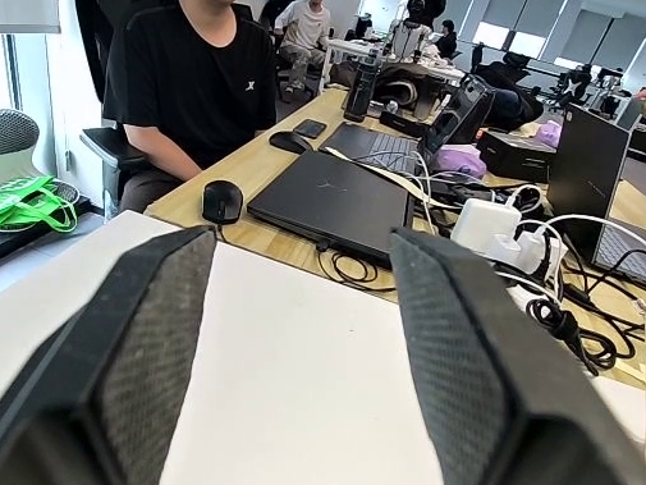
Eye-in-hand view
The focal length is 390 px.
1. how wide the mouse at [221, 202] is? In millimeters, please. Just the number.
57
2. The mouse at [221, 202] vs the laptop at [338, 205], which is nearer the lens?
mouse
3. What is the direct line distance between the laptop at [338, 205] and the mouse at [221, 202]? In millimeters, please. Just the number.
204
